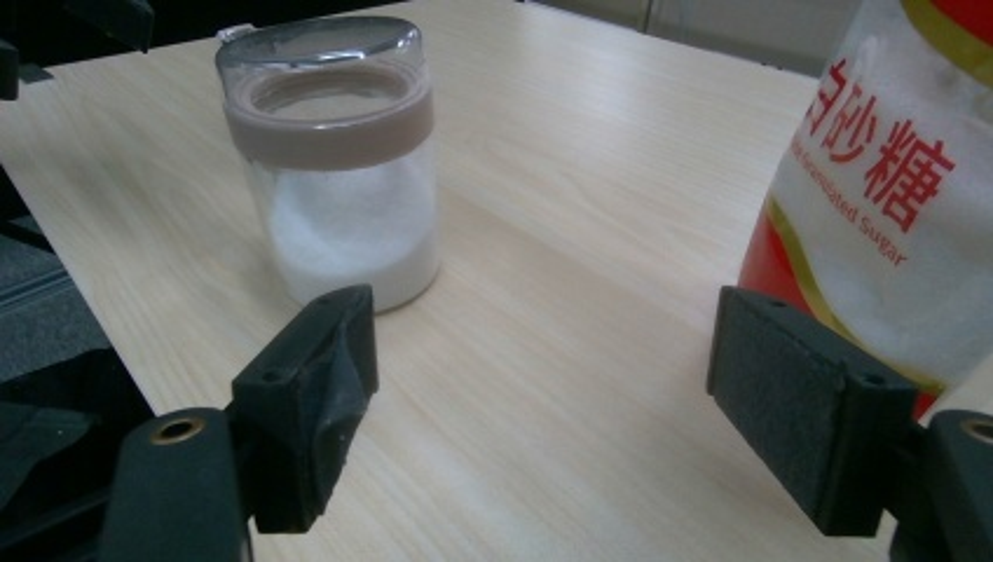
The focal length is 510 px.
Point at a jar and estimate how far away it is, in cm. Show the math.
Position in the image: (340, 162)
Opposite edges: (250, 178), (429, 154)
Size in pixels = √((429 - 250)² + (178 - 154)²) = 181 px
Physical size ≈ 6.9 cm
Depth = focal length × physical size / size in pixels = 510 × 6.9 / 181 = 19.4 cm
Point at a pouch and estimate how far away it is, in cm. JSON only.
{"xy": [902, 200], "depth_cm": 12.7}
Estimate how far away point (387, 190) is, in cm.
20.0
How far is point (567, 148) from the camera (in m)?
0.369
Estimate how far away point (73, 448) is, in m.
0.282
